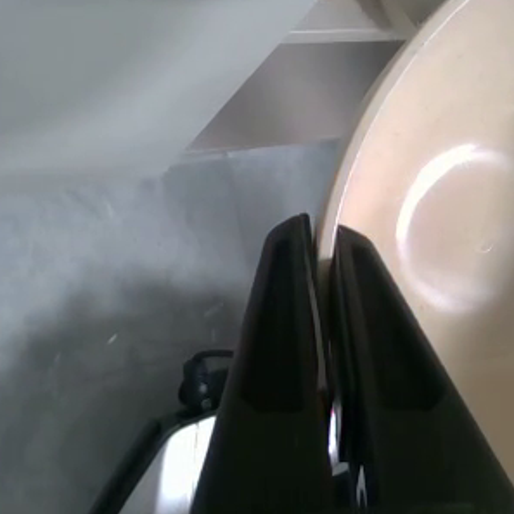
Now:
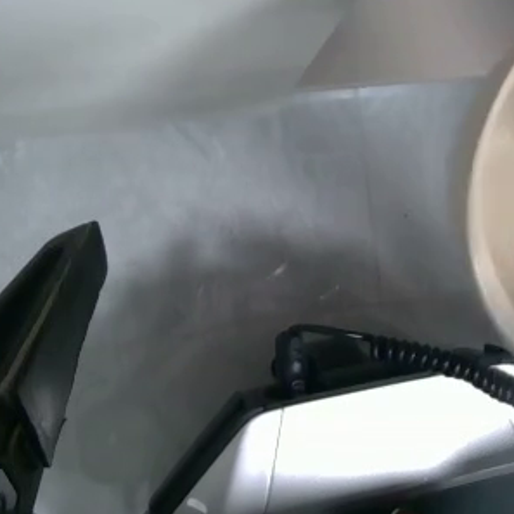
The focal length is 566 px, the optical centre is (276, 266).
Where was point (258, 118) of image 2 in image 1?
[142, 179]
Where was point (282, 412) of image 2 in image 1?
[197, 426]
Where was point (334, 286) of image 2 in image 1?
[221, 323]
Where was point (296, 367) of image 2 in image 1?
[203, 389]
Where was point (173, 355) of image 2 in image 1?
[76, 403]
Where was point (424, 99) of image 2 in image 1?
[283, 158]
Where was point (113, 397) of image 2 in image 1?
[17, 452]
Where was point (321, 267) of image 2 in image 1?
[207, 307]
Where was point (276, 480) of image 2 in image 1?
[197, 490]
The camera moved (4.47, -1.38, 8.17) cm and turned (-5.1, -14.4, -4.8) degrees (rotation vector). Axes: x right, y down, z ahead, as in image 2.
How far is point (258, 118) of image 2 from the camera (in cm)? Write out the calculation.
In image 1: (142, 179)
Lens distortion: small
With the camera's turn undone = (142, 179) rotated by (5.1, 14.4, 4.8) degrees = (295, 124)
Shift in x = 295 - 258 = 37 px
Pixels from centre = 295 - 276 = 19 px
Depth = (focal length * move right - pixels from centre * move ahead) / shift = (566 * 4.47 - 19 * 8.17) / 37 = (2530.02 - 155.23) / 37 = 2374.79 / 37 = 64.2 cm
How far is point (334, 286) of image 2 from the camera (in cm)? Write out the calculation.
In image 1: (221, 323)
Lens distortion: small
With the camera's turn undone = (221, 323) rotated by (5.1, 14.4, 4.8) degrees = (361, 274)
Shift in x = 361 - 334 = 27 px
Pixels from centre = 361 - 276 = 85 px
Depth = (focal length * move right - pixels from centre * move ahead) / shift = (566 * 4.47 - 85 * 8.17) / 27 = (2530.02 - 694.45) / 27 = 1835.57 / 27 = 68.0 cm
